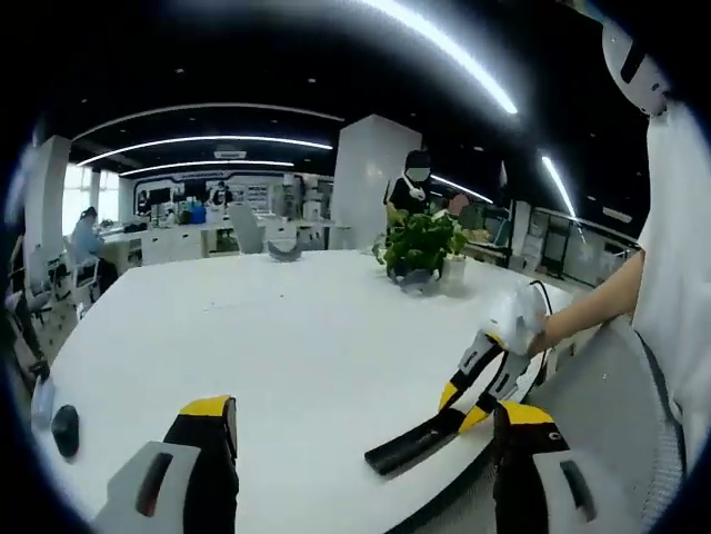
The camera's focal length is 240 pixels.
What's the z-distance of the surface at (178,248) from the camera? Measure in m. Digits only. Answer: 1.844
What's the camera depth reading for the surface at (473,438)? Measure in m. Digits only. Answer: 0.239
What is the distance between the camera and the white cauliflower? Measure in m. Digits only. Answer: Not found
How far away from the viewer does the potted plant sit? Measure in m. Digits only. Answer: 0.843
